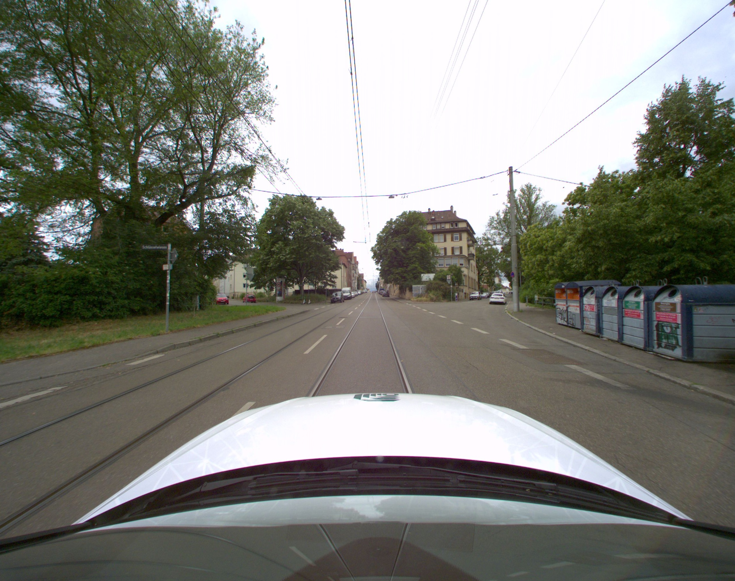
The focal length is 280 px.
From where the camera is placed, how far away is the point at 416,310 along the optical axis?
22536mm

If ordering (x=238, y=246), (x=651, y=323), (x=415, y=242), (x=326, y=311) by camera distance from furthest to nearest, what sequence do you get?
1. (x=415, y=242)
2. (x=326, y=311)
3. (x=238, y=246)
4. (x=651, y=323)

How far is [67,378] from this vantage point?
5.32 m

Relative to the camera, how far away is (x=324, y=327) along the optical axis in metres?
12.0

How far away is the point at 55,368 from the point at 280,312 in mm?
15022

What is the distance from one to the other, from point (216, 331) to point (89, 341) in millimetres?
3388

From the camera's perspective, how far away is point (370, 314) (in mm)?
18255

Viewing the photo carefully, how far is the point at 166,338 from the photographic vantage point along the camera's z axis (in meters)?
8.77

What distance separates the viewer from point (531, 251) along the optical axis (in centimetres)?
2047

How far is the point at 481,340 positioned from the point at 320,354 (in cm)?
524

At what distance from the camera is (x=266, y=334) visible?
10314mm

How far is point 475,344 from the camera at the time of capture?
819 centimetres

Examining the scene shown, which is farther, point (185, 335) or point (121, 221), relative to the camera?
point (121, 221)

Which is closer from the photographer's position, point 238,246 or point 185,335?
point 185,335

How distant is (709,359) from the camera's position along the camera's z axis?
5860mm

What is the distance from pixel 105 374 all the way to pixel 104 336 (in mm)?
4608

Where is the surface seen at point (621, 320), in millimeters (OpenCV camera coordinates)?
(7210, 900, 7962)

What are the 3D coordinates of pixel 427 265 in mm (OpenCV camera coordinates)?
(11895, -5018, 59331)

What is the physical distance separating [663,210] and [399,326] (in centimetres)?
1053

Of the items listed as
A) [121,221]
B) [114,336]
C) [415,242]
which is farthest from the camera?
[415,242]

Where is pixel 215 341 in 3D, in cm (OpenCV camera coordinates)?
(-512, 171, 897)

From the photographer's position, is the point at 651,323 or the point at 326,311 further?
the point at 326,311

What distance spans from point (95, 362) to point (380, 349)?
6691 millimetres
